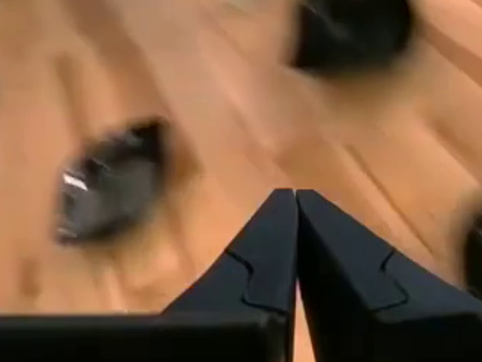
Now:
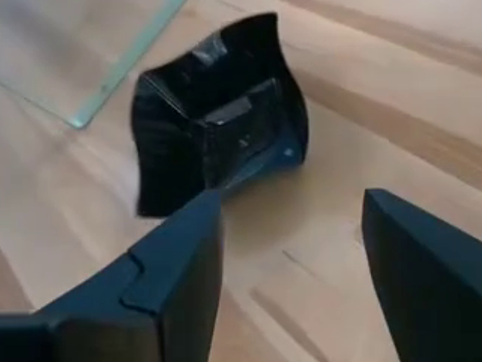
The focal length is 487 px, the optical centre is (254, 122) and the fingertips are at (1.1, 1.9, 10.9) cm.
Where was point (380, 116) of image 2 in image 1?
[469, 60]
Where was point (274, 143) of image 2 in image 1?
[378, 52]
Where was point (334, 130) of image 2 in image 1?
[430, 59]
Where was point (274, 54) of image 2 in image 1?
out of view
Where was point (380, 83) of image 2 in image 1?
[474, 38]
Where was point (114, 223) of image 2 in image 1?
[250, 79]
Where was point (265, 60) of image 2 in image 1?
out of view
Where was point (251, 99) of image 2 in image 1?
[373, 21]
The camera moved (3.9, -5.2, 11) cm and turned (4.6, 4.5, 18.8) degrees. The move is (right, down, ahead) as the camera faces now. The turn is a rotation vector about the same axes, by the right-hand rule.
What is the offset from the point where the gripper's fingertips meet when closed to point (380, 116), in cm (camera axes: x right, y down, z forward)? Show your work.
Match in image 1: (469, 60)
Lens distortion: small
Without the rotation = (469, 60) rotated by (-4.6, -4.5, -18.8) degrees = (400, 43)
Disparity in y = 43 − 116 = -73 px
Pixels from centre = 43 − 122 = -79 px
Depth = (focal length × move down − pixels from centre × move ahead) ÷ disparity = (487 × (-5.2) − (-79) × 11) ÷ (-73) = (-2532.4 − (-869)) ÷ (-73) = -1663.4 ÷ (-73) = 22.8 cm
Right of the camera = (x − centre x) × depth ÷ focal length = (380 − 254) × 22.8 ÷ 487 = 5.9 cm
Down from the camera = (y − centre y) × depth ÷ focal length = (116 − 122) × 22.8 ÷ 487 = -0.3 cm
From the fingertips = (right, down, depth) − fingertips = (5.9, -0.3, 22.8) − (1.1, 1.9, 10.9) = (4.8, -2.2, 11.9) cm
Would the fingertips close on that exact spot? no
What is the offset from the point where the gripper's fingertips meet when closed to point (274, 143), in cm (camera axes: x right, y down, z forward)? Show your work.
Match in image 1: (378, 52)
Lens distortion: small
Without the rotation = (378, 52) rotated by (-4.6, -4.5, -18.8) degrees = (316, 63)
Disparity in y = 63 − 143 = -80 px
Pixels from centre = 63 − 122 = -59 px
Depth = (focal length × move down − pixels from centre × move ahead) ÷ disparity = (487 × (-5.2) − (-59) × 11) ÷ (-80) = (-2532.4 − (-649)) ÷ (-80) = -1883.4 ÷ (-80) = 23.5 cm
Right of the camera = (x − centre x) × depth ÷ focal length = (274 − 254) × 23.5 ÷ 487 = 1.0 cm
Down from the camera = (y − centre y) × depth ÷ focal length = (143 − 122) × 23.5 ÷ 487 = 1.0 cm
From the fingertips = (right, down, depth) − fingertips = (1.0, 1.0, 23.5) − (1.1, 1.9, 10.9) = (-0.1, -0.9, 12.6) cm
Would the fingertips close on that exact spot? no
